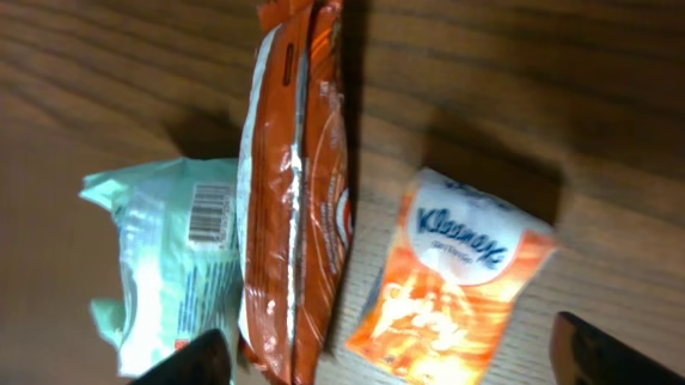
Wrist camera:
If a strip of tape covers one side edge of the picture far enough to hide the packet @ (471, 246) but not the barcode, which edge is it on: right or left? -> right
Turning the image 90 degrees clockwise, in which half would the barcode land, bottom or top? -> top
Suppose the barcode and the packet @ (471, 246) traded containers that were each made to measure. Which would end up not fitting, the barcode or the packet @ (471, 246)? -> the packet
